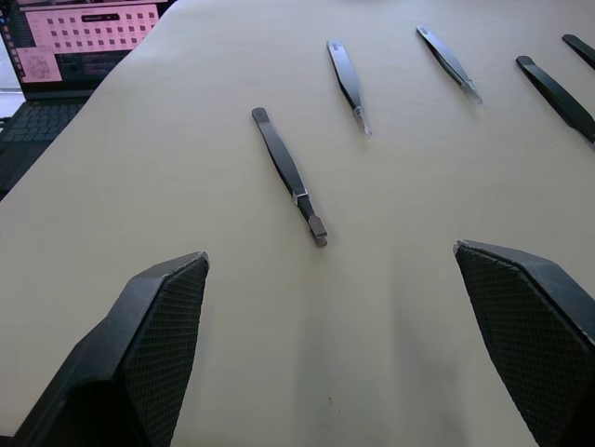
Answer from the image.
What's farther from the viewpoint: the tweezers @ (289, 173) or the counter @ (400, 280)?
The tweezers
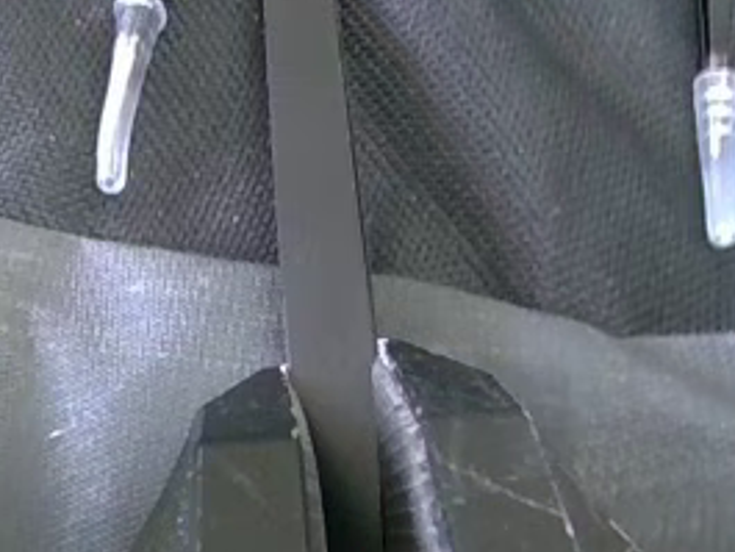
What's farther from the viewpoint: the spot at pixel (292, 334) or the spot at pixel (578, 287)?
The spot at pixel (578, 287)
